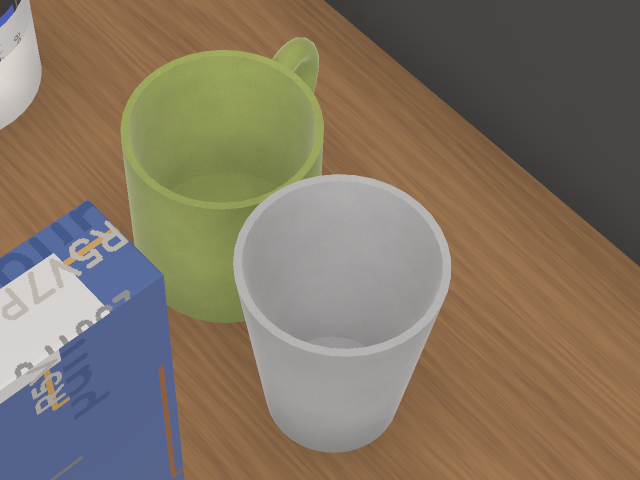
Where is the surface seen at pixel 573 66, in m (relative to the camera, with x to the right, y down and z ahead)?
(0.099, -0.068, 0.590)

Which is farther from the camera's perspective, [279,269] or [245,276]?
[279,269]

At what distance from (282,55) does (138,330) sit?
208 millimetres

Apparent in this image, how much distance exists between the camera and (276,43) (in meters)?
0.697

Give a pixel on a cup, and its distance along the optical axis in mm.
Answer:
[339, 295], 584 mm

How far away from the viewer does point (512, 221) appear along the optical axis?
0.644 metres

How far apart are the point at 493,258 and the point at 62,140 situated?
0.640 ft

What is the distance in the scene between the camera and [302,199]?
0.539 metres

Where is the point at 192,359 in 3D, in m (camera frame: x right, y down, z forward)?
(-0.051, 0.048, 0.601)

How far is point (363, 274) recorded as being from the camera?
57.2 centimetres

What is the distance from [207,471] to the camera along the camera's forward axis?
0.573m

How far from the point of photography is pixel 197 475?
572 millimetres

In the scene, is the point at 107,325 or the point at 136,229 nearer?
the point at 107,325

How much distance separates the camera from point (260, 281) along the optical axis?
21.57 inches

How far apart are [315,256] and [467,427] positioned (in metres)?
0.092

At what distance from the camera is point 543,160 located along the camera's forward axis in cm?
64.4

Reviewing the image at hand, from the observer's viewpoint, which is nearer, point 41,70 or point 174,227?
point 174,227

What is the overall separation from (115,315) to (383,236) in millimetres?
169
